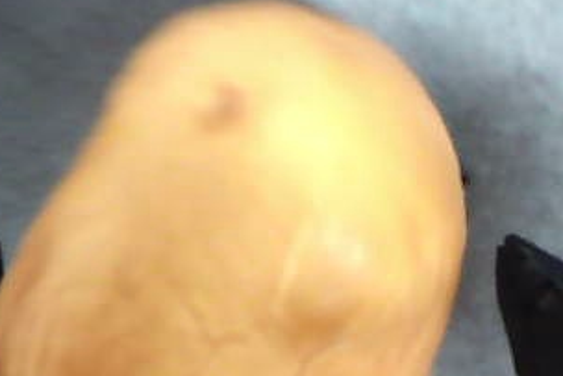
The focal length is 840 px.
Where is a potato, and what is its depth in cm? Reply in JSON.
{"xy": [223, 280], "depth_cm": 9.5}
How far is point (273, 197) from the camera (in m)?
0.099
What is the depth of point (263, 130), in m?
0.104
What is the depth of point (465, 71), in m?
0.148
